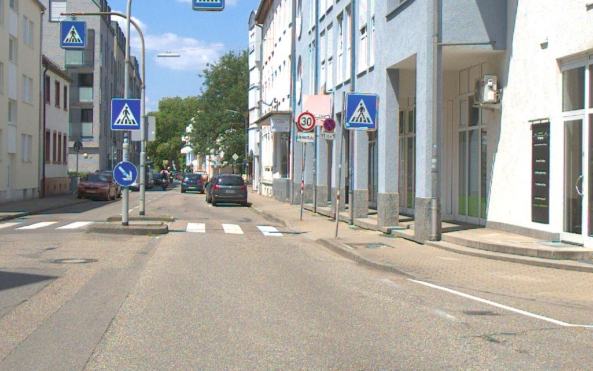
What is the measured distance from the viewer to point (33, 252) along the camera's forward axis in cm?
1821

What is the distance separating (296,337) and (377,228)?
1570 cm

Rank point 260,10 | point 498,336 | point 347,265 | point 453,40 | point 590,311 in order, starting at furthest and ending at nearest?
1. point 260,10
2. point 453,40
3. point 347,265
4. point 590,311
5. point 498,336

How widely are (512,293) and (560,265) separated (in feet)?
7.36

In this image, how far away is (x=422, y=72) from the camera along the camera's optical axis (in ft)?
65.5

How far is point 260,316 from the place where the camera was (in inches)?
407

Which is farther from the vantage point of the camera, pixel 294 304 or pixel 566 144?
pixel 566 144

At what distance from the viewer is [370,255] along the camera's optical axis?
17287 mm

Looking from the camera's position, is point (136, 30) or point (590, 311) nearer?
point (590, 311)

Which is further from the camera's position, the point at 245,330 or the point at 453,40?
the point at 453,40

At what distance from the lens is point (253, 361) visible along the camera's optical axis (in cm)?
779

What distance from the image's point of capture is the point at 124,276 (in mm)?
13918

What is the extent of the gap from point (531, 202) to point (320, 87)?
58.3 ft

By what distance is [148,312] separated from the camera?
10468 mm

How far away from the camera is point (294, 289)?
12.9m

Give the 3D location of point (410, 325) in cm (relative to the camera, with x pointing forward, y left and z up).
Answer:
(994, -120, -141)

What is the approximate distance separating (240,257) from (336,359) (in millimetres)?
9835

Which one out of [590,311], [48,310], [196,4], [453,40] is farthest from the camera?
[196,4]

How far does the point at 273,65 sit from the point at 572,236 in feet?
131

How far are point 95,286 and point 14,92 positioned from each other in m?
32.2

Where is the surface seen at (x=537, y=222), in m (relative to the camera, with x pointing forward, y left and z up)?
(18.18, -4.65, -0.68)

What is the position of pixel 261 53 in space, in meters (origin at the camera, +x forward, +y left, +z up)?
(63.30, 2.41, 8.56)

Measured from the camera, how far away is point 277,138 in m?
52.7
